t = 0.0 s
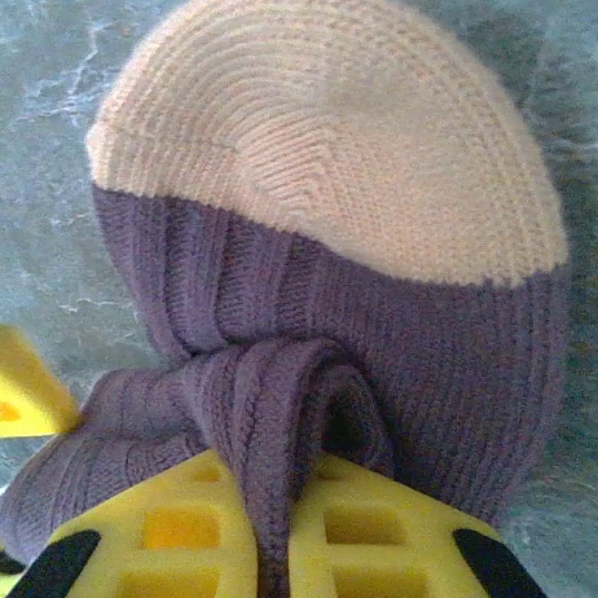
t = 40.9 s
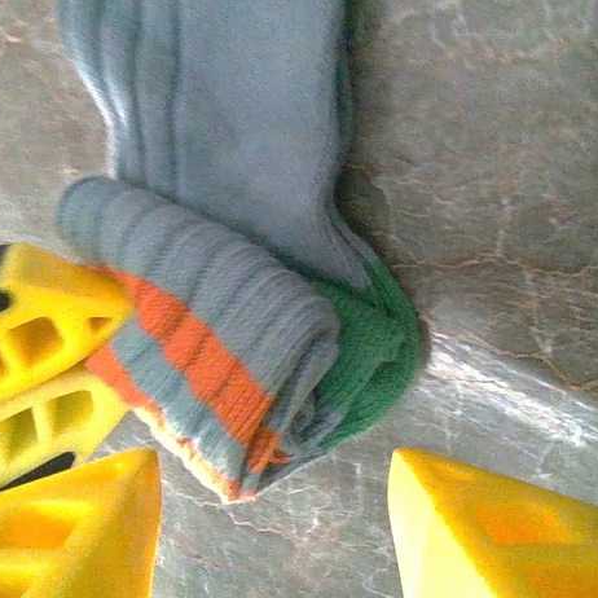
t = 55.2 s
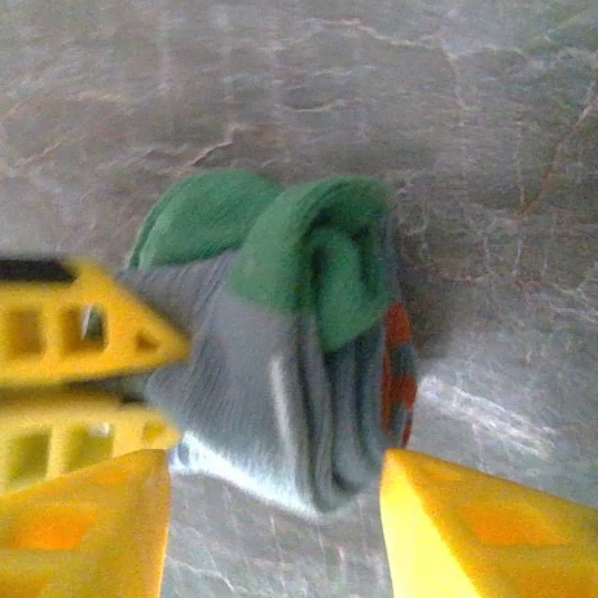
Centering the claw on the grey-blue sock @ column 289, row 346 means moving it 0.2cm to the right and 2.3cm up.
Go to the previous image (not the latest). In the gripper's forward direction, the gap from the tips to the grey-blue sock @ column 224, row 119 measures 6.8cm.
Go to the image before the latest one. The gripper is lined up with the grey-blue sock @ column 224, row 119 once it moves 1.3cm to the left and 5.3cm up.
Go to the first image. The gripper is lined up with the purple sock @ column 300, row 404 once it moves 0.4cm to the right and 2.4cm up.
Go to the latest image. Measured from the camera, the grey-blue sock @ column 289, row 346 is 9.0cm away.
